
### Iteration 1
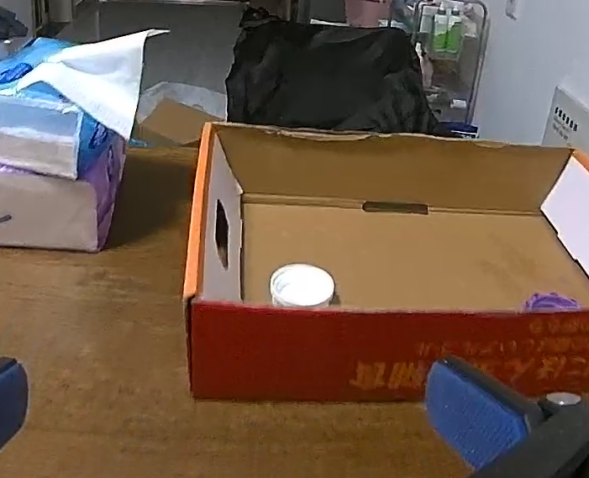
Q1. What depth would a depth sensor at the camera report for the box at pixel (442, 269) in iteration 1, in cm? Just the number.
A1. 46.8

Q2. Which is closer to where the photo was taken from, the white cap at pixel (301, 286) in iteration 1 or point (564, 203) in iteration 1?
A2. white cap at pixel (301, 286) in iteration 1


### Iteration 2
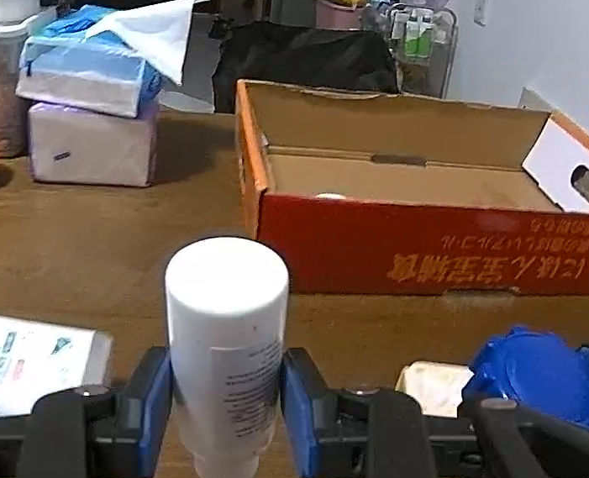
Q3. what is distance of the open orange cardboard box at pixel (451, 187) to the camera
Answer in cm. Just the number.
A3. 57.9

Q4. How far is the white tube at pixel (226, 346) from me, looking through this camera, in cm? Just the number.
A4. 12.8

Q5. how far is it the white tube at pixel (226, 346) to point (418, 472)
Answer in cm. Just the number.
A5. 5.8

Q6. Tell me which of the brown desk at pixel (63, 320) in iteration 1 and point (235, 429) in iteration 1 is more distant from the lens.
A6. brown desk at pixel (63, 320) in iteration 1


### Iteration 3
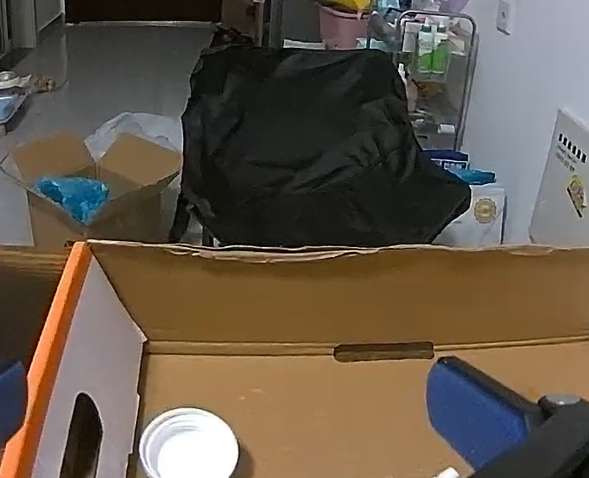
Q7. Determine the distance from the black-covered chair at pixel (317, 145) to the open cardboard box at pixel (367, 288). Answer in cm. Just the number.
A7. 105.2

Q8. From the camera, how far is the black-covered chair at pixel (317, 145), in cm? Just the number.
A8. 135.3

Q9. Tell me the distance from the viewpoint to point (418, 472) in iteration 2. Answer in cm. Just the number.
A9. 8.0


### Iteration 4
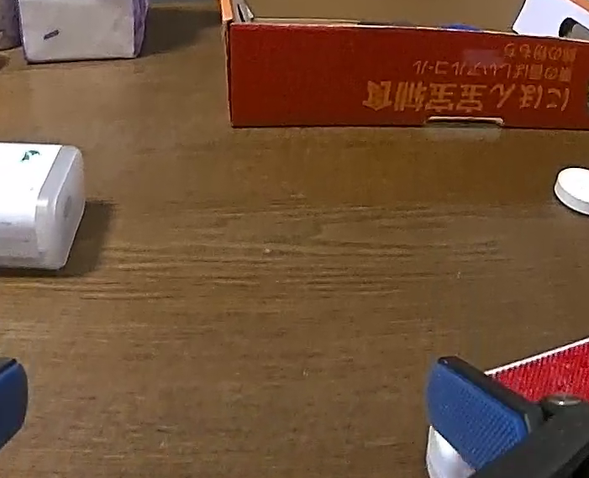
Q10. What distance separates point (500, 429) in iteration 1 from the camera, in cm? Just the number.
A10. 10.7


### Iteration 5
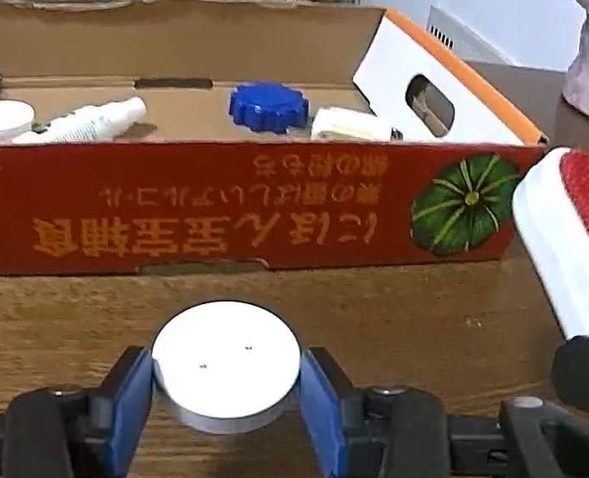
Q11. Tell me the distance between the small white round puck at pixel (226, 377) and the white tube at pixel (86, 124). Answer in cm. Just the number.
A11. 23.2

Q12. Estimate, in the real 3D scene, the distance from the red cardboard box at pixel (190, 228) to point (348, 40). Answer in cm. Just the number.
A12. 26.1

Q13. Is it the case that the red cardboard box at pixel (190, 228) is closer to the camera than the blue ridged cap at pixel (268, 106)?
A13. Yes.


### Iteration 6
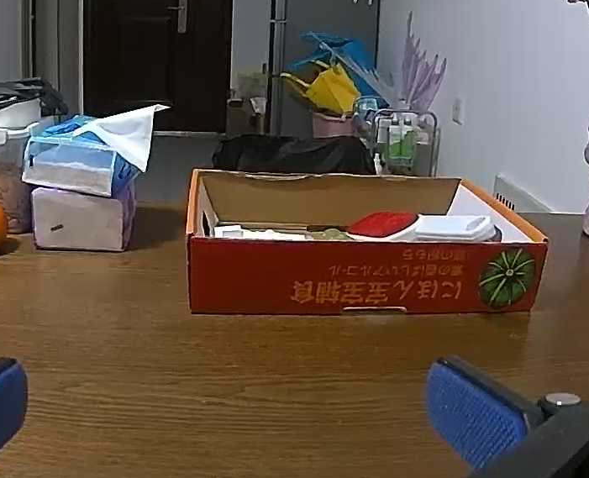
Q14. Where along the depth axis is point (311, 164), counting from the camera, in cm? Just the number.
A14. 180.5

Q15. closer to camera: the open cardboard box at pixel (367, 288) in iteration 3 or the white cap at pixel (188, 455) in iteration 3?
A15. white cap

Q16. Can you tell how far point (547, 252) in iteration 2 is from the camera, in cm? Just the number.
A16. 41.1

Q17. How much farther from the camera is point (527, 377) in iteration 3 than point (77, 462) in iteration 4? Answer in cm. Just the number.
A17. 14.1

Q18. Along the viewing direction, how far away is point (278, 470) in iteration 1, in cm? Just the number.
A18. 30.2

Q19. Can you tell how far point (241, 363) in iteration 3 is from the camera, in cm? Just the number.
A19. 33.0

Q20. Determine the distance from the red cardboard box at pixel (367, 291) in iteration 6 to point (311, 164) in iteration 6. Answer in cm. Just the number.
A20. 129.2

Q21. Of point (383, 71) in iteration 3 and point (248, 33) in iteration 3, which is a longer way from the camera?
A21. point (248, 33) in iteration 3

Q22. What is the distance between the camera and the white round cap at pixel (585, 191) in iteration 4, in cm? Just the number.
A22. 34.3

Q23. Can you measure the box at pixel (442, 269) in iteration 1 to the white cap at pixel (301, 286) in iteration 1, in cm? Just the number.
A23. 12.5

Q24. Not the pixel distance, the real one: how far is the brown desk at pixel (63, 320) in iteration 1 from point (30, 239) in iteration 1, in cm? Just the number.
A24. 8.7

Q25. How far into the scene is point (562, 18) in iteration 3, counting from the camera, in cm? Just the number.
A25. 129.9

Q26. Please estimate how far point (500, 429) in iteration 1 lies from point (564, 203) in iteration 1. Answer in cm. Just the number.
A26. 46.2

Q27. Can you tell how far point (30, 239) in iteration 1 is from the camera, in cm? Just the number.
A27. 42.8

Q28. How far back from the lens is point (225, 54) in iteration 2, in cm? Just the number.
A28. 149.5

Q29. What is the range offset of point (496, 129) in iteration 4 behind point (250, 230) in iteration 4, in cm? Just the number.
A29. 10.9

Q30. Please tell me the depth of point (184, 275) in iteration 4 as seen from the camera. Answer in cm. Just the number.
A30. 28.1

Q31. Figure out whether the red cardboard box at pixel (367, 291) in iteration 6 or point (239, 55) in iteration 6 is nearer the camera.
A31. red cardboard box at pixel (367, 291) in iteration 6

